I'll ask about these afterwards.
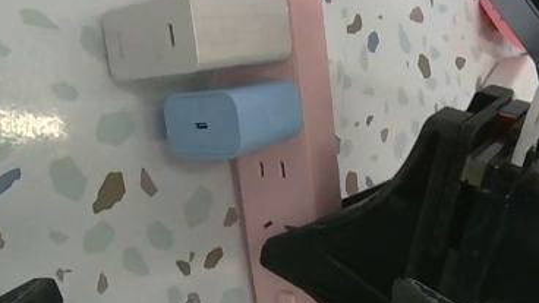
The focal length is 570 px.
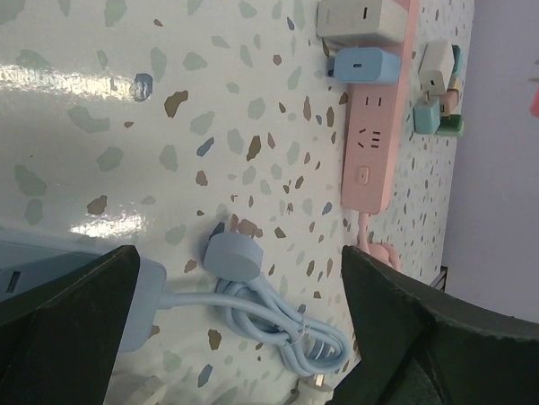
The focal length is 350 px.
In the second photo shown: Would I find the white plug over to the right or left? right
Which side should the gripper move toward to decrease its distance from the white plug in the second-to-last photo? left
